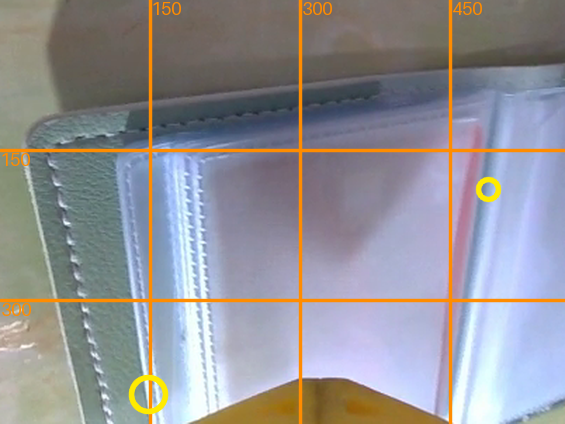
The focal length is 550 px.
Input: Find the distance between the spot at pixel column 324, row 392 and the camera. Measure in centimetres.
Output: About 8.5 cm.
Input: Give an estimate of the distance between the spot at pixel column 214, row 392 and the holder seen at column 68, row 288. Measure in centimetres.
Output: About 3.2 cm.
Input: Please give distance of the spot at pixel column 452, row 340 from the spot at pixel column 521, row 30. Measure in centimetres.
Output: About 6.7 cm.
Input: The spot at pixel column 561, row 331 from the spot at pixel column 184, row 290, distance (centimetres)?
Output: About 10.8 cm.
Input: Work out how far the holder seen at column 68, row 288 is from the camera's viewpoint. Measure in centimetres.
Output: About 8.5 cm.
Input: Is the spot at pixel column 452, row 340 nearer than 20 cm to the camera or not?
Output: Yes.
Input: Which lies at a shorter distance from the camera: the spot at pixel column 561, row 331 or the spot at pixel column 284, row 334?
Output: The spot at pixel column 284, row 334.
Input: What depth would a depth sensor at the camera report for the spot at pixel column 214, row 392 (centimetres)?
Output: About 9.9 cm.
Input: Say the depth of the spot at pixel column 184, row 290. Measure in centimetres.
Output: About 8.9 cm.
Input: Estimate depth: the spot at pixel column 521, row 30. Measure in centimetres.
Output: About 10.8 cm.
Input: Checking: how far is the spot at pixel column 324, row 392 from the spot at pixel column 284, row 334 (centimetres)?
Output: About 1.7 cm.
